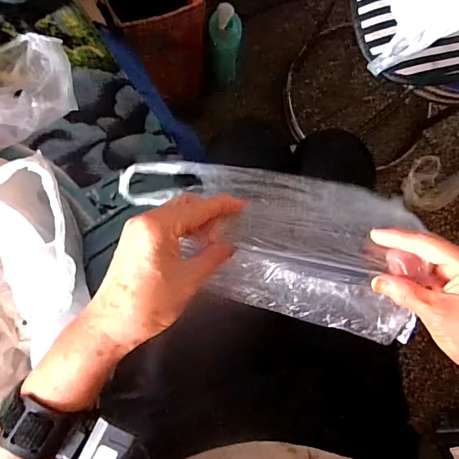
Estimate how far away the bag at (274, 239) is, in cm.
39.6
